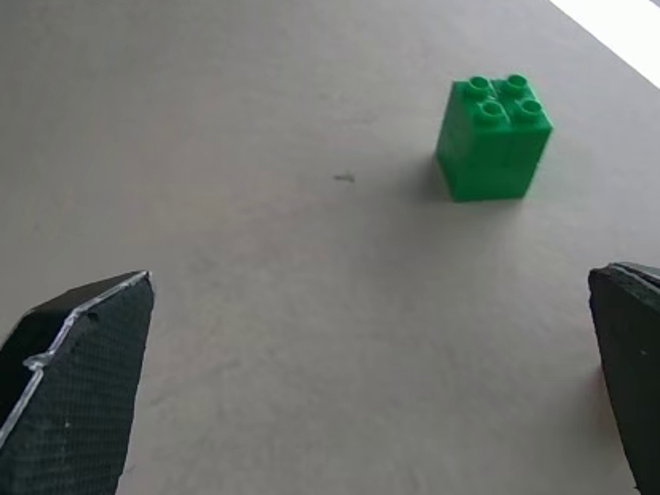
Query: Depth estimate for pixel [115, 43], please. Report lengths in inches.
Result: about 11.8 inches
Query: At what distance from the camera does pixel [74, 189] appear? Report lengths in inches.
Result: about 9.4 inches
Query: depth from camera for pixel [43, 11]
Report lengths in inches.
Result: about 12.3 inches
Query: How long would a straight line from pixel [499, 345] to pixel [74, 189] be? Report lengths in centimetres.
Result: about 16.5 centimetres
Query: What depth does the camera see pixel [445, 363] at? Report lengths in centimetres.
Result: about 20.1 centimetres
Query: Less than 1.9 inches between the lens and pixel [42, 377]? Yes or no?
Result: no
